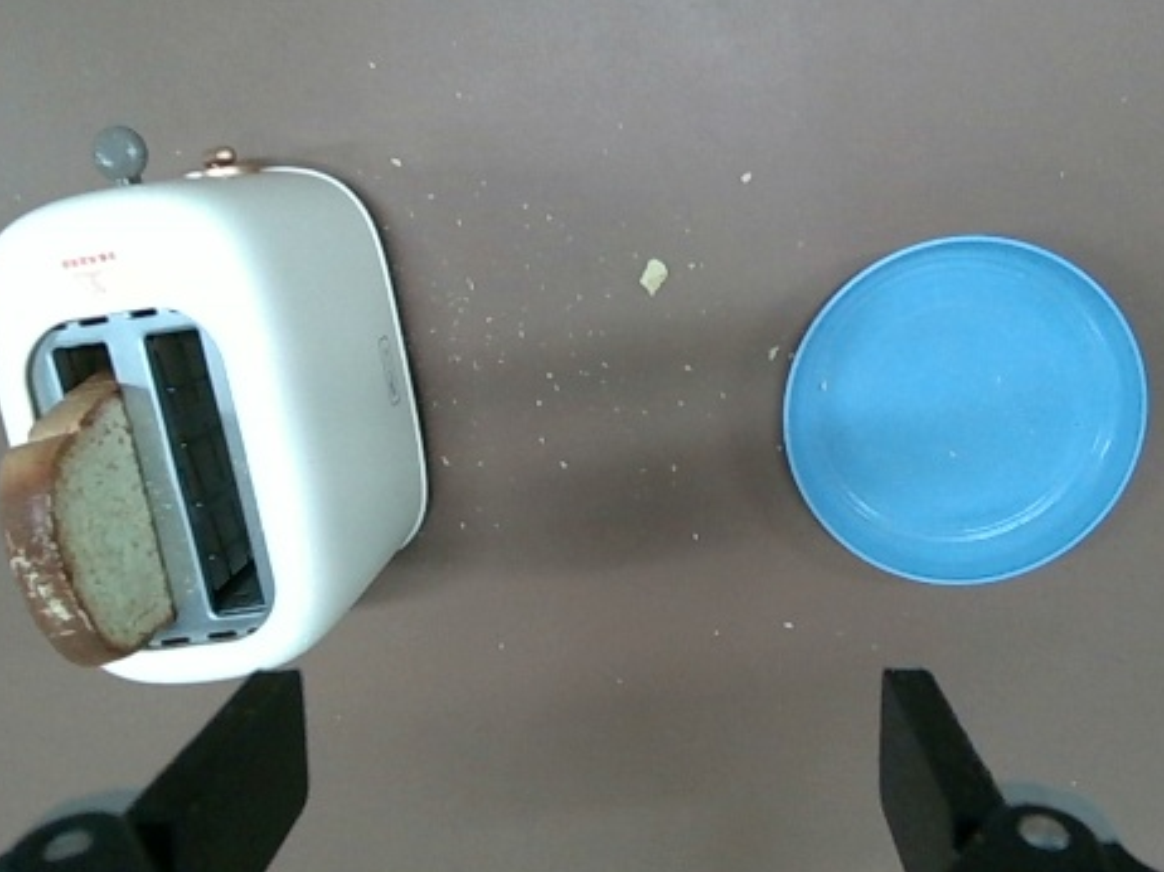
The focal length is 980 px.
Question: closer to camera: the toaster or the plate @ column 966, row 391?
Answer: The toaster.

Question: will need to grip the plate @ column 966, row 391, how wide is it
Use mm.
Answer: 198 millimeters.

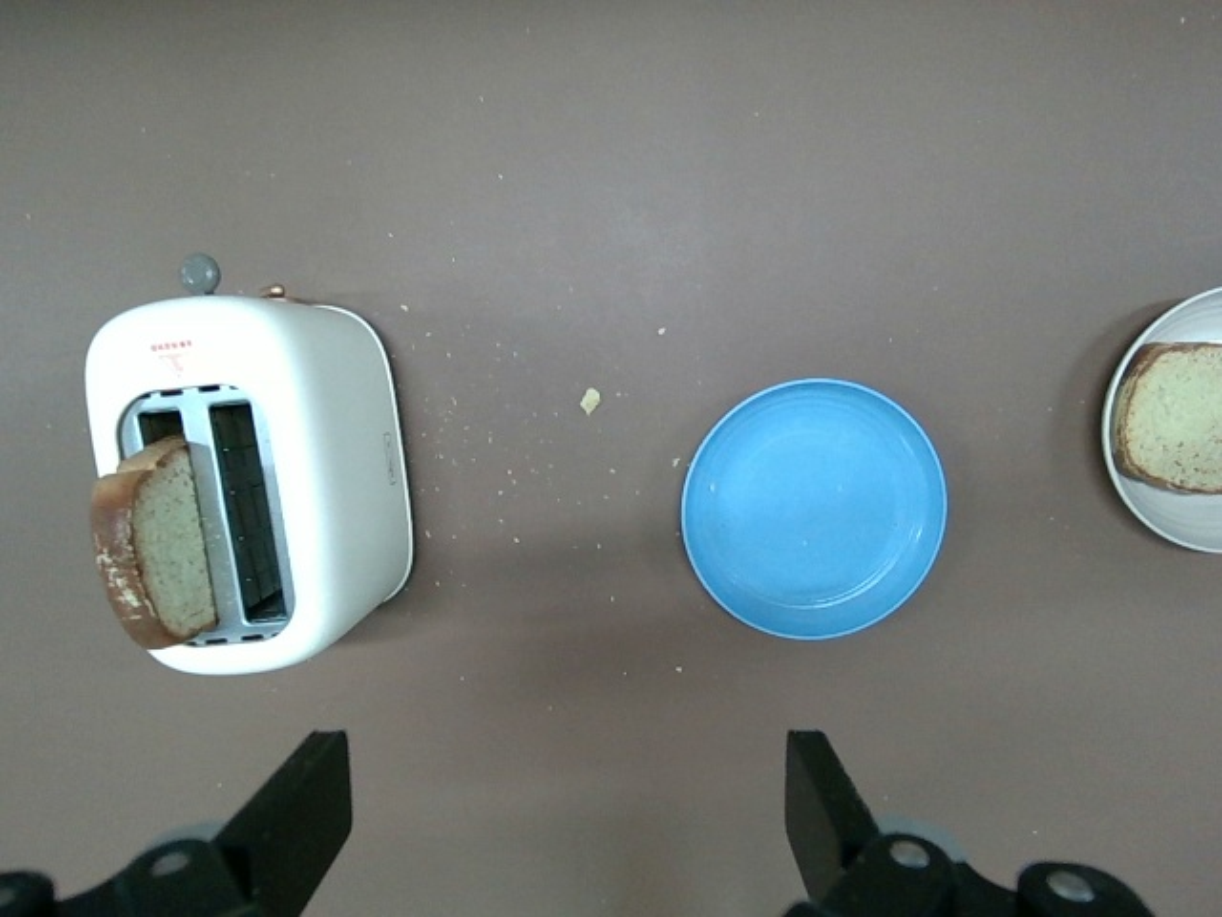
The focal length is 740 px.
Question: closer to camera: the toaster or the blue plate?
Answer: The toaster.

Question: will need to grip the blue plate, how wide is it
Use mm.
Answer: 198 millimeters.

